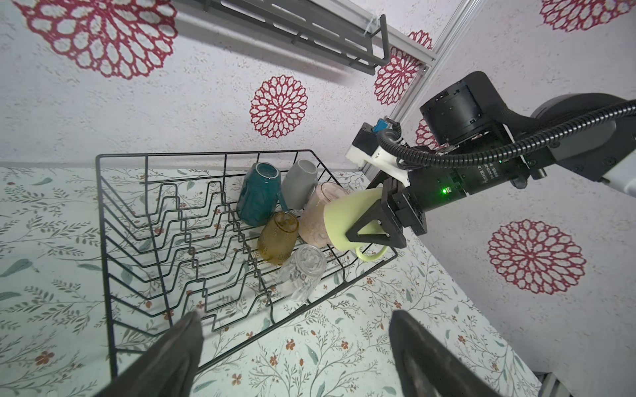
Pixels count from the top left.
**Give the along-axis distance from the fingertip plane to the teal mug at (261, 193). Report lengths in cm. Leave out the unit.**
31.9

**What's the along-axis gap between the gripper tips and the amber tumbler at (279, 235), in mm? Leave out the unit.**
267

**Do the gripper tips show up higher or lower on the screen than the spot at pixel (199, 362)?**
Higher.

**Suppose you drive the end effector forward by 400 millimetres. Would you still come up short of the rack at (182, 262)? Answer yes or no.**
No.

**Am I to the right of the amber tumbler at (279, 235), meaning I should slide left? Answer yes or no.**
Yes.

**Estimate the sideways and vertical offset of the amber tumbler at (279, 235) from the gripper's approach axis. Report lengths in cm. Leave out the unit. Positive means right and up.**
-4.3, -15.2

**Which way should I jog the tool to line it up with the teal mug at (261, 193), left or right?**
left

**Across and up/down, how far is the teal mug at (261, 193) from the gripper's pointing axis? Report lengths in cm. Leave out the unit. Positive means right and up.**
-7.8, -9.9

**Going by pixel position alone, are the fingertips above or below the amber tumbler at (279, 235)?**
Below.

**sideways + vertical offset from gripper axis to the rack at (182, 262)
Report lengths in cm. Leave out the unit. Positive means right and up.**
-20.8, -18.2

